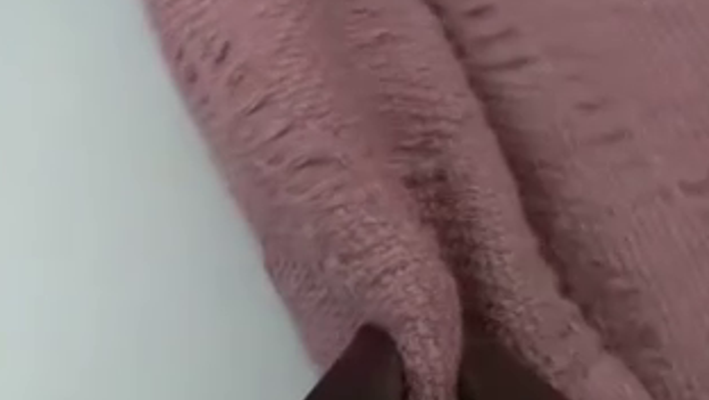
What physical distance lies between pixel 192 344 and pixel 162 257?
0.90 inches

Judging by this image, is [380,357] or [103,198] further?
[103,198]

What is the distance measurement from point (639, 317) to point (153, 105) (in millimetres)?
123

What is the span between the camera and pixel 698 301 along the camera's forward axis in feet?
0.42

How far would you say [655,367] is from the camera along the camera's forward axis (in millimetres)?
123

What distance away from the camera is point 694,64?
0.491 ft

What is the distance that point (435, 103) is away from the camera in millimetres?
127

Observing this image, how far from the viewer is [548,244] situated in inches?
5.30

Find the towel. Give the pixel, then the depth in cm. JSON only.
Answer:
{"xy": [416, 335], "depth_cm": 9.0}

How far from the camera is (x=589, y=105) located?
14.8cm

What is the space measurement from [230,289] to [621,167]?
0.08 m

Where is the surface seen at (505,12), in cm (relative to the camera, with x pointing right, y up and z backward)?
(3.2, 3.9, -15.8)

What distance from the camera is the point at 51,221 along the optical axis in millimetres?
180

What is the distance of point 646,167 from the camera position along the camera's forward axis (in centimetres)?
14.1

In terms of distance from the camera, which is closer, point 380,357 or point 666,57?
point 380,357

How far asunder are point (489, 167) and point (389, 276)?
3.5 centimetres

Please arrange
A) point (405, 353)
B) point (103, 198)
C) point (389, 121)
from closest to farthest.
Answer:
point (405, 353)
point (389, 121)
point (103, 198)

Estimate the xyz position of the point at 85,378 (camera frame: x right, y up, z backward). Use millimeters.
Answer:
(-60, -40, -160)
